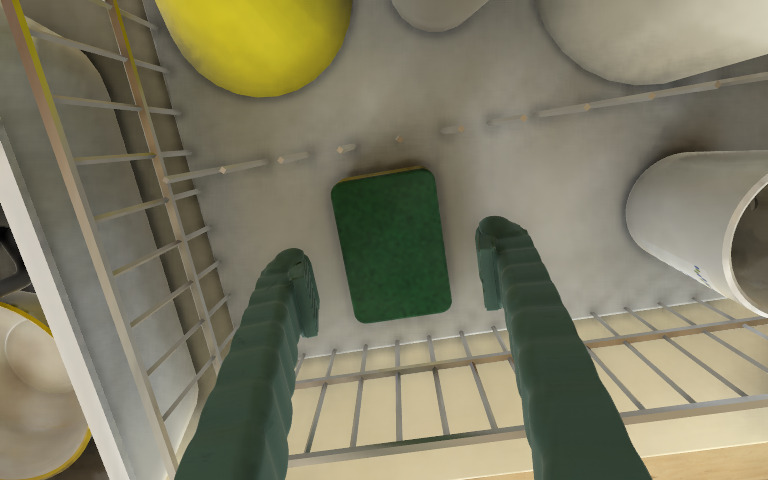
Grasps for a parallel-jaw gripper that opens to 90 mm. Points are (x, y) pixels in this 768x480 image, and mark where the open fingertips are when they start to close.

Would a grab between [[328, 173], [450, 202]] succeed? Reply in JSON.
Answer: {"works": false, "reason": "blocked"}

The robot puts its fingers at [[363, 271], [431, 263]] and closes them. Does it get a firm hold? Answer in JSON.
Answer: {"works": false, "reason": "too_narrow"}

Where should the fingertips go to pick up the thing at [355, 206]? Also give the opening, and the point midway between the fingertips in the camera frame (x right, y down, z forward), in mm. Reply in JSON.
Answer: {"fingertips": [[331, 250], [455, 230]], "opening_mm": 87, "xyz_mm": [6, 0, 283]}

